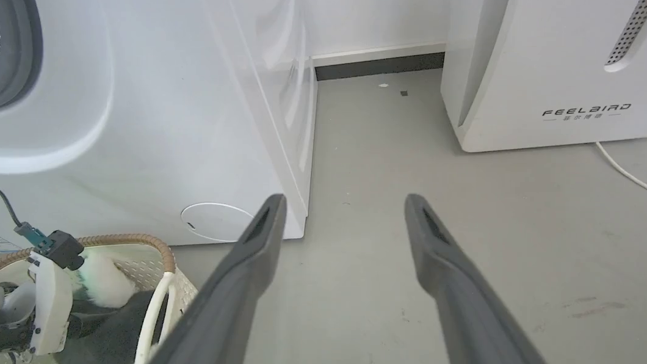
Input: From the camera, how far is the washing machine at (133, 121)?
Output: 30.9 cm
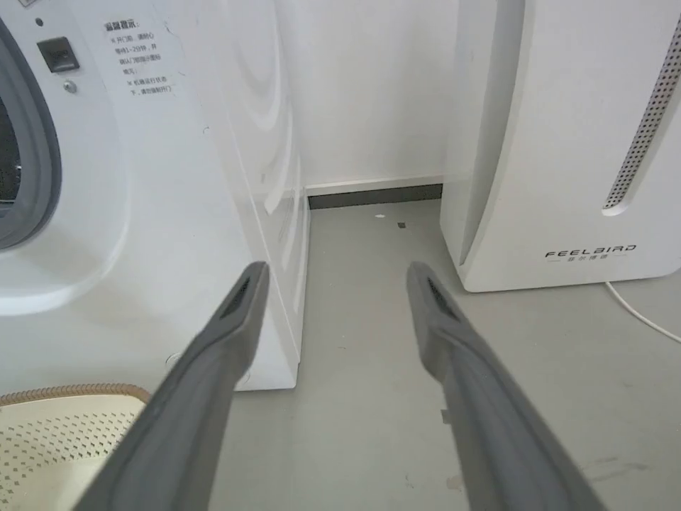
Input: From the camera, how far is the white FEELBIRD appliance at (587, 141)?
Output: 42.6 cm
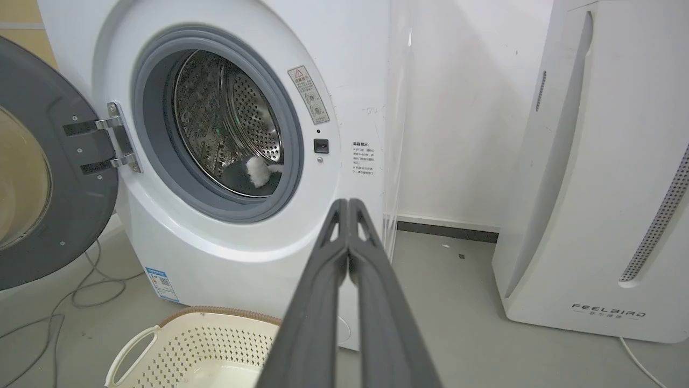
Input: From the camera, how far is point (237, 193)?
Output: 60.0 cm
